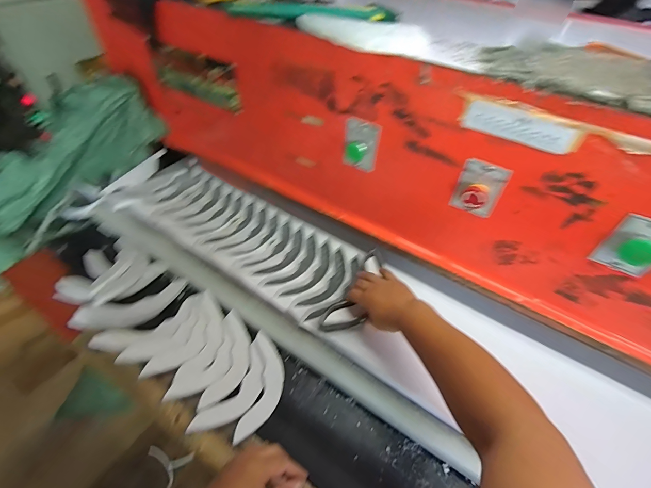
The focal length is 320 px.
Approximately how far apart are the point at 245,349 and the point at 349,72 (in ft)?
1.673

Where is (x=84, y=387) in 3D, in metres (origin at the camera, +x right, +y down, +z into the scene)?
(-0.961, 0.572, 1.276)

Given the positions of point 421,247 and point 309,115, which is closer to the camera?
point 309,115

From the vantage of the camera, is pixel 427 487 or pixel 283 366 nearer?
pixel 427 487

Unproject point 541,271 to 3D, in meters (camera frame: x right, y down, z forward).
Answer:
(0.369, 0.047, 0.546)

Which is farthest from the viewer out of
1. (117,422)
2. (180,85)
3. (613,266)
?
(117,422)

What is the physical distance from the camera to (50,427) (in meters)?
1.251

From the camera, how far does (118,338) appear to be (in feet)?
1.790

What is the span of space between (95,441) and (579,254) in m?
1.669

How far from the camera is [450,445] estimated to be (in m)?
0.507

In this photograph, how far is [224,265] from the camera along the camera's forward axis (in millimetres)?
696

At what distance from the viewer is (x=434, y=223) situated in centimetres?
64.9

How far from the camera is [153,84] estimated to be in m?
0.878

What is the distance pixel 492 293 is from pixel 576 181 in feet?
0.793

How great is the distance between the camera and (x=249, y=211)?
0.817 meters

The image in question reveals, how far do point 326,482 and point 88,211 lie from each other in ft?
2.681

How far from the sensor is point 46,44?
1.039m

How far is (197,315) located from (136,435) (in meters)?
0.995

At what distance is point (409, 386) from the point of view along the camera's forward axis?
538mm

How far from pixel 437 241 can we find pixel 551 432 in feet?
1.353

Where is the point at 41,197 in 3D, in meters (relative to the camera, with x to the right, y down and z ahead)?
(-0.703, -0.115, 0.789)

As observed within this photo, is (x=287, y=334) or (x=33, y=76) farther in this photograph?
(x=33, y=76)

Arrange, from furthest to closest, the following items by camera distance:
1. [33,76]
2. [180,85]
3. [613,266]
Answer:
[33,76], [180,85], [613,266]
